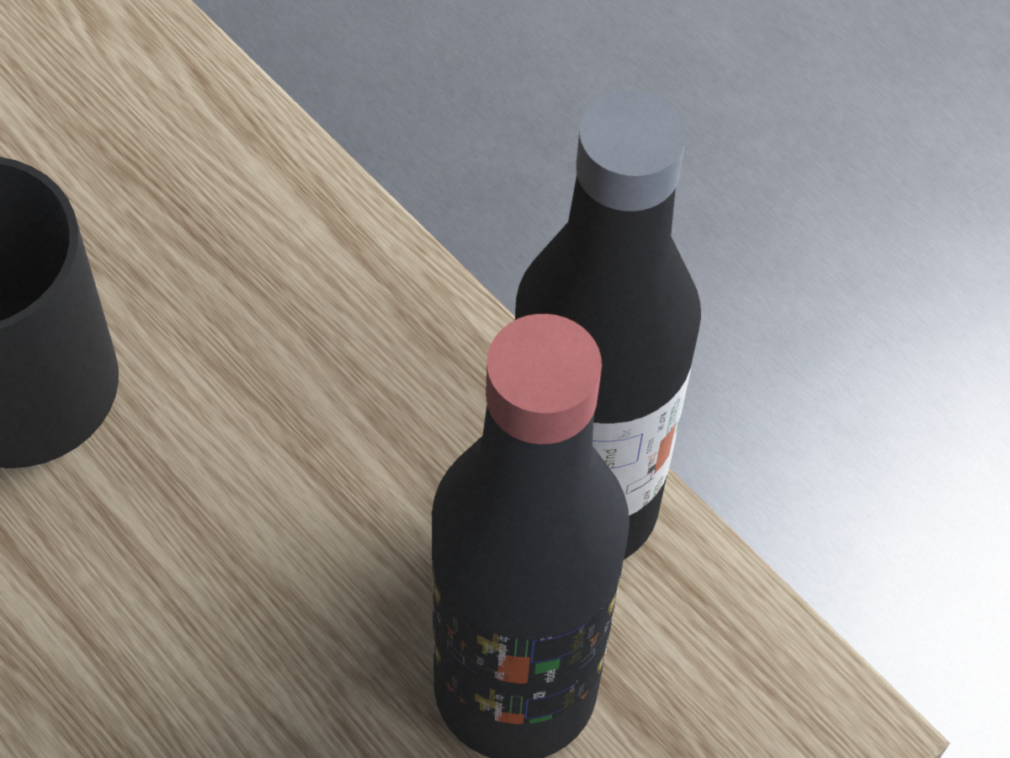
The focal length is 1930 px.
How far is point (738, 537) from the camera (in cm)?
73.6
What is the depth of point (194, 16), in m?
0.855
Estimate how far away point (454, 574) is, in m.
0.573
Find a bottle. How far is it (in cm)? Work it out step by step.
Location: (527, 550)
Endpoints: (432, 536), (627, 536)
Size in the image = 627 - 432 = 195 px
True size ≈ 5.8 cm
Depth = focal length * true size / size in the image = 1930 * 5.8 / 195 = 57.4 cm
